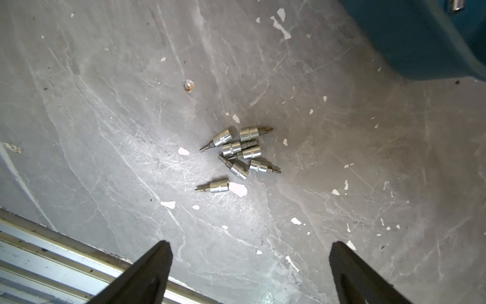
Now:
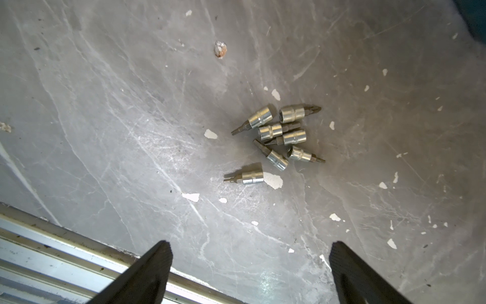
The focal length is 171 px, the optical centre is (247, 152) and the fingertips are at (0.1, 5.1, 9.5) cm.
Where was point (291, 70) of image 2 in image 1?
[247, 99]
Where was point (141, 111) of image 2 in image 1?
[126, 134]
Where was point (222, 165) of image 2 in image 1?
[194, 177]
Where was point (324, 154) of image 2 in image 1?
[281, 166]
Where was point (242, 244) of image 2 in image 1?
[215, 246]
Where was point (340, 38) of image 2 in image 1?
[285, 74]
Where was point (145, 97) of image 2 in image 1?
[129, 123]
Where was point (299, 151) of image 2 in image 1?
[257, 164]
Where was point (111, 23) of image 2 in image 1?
[103, 68]
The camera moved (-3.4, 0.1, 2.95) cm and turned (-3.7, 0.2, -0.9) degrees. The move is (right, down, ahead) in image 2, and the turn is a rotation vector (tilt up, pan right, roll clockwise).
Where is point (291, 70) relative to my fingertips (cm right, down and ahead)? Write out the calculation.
Match in image 1: (247, 99)
Lens distortion: small
With the camera's turn undone = (247, 99) rotated by (3.7, -0.2, 0.9) degrees = (247, 87)
Disparity in x = 247 - 291 = -44 px
Pixels from centre = 247 - 247 = 0 px
Depth = (focal length × move right - pixels from centre × move ahead) / disparity = (171 × (-3.4) - 0 × 2.95) / (-44) = (-581.4 - 0) / (-44) = -581.4 / (-44) = 13.2 cm
Right of the camera ≈ 3.4 cm
Down from the camera ≈ -5.9 cm
From the fingertips = (right, down, depth) - fingertips = (3.4, -5.9, 13.2) - (0.1, 5.1, 9.5) = (3.3, -11.0, 3.7) cm
Would closing now pinch that exact spot? no
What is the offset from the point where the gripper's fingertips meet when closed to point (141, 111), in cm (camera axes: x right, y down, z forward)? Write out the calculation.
Match in image 1: (126, 134)
Lens distortion: small
With the camera's turn undone = (126, 134) rotated by (3.7, -0.2, 0.9) degrees = (124, 121)
Disparity in x = 124 - 141 = -17 px
Pixels from centre = 124 - 247 = -123 px
Depth = (focal length × move right - pixels from centre × move ahead) / disparity = (171 × (-3.4) - (-123) × 2.95) / (-17) = (-581.4 - (-362.85)) / (-17) = -218.55 / (-17) = 12.9 cm
Right of the camera ≈ -8.0 cm
Down from the camera ≈ -2.8 cm
From the fingertips = (right, down, depth) - fingertips = (-8.0, -2.8, 12.9) - (0.1, 5.1, 9.5) = (-8.1, -7.9, 3.4) cm
Would closing now pinch that exact spot? no
